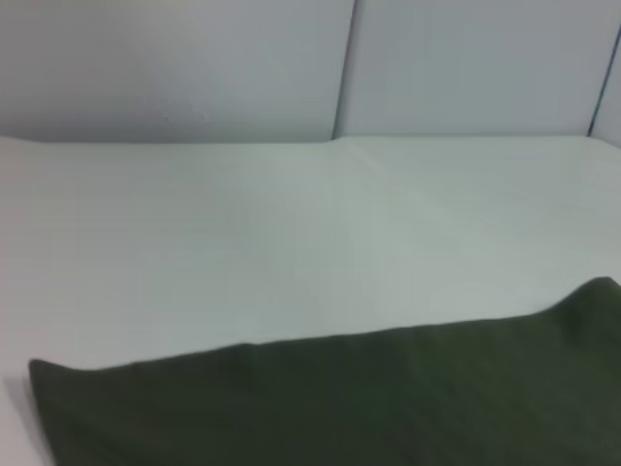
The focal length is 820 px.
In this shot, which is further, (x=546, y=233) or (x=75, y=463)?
(x=546, y=233)

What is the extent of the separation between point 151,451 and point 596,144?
877mm

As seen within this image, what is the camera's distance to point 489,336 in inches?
23.32

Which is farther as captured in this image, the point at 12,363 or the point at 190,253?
the point at 190,253

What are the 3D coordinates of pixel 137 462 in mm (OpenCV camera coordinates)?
(-88, 118, 416)

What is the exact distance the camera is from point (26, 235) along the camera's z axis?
0.633 meters

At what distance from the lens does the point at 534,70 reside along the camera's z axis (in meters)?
1.069

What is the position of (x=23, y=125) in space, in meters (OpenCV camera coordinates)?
(-0.288, -0.108, 0.824)

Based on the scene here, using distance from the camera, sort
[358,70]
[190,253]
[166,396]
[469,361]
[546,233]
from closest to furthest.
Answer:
[166,396]
[469,361]
[190,253]
[546,233]
[358,70]

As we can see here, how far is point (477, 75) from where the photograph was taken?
103.4cm

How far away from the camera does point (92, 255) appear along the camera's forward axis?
618 millimetres

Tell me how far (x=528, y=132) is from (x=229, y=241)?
0.580 m

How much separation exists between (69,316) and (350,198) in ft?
1.160

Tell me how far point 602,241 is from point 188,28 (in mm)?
466

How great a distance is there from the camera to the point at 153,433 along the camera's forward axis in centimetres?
43.9

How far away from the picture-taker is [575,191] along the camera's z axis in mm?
935

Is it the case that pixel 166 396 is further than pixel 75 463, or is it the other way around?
pixel 166 396

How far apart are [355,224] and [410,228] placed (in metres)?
0.054

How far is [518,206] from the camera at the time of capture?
86.1 centimetres

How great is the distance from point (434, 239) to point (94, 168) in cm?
33.0

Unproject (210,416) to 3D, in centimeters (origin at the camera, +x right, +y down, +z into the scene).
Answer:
(-5.6, 10.4, 45.9)

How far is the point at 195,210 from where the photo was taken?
729 millimetres

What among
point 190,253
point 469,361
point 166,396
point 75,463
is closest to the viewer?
point 75,463
